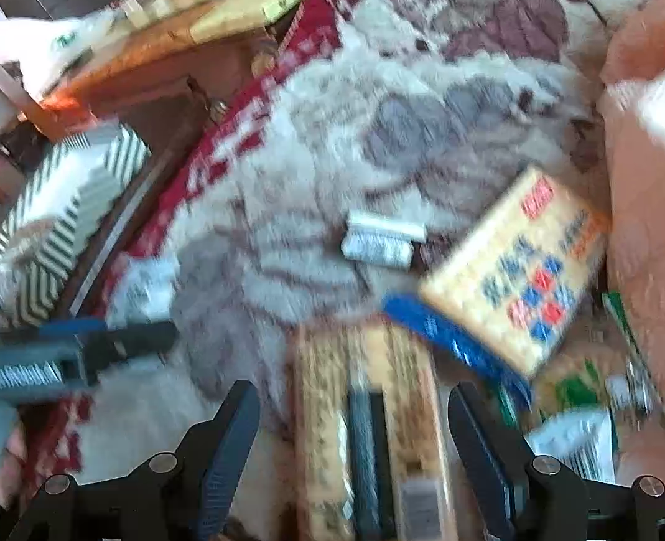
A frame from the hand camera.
Q1. At what distance from the camera does the point at (319, 71) appear? No need to be exact.
A1. 31 cm

Q2. The point at (165, 467) — depth? No need to be exact.
A2. 7 cm

Q3. Where along the depth axis is the point at (157, 291), counting from the camera? No need to be exact.
A3. 20 cm

Q4. What depth would a depth sensor at the camera report for the point at (415, 177)? No need to be exact.
A4. 21 cm

Q5. In this picture, how far from the camera is the point at (348, 205)? No need to be exact.
A5. 22 cm

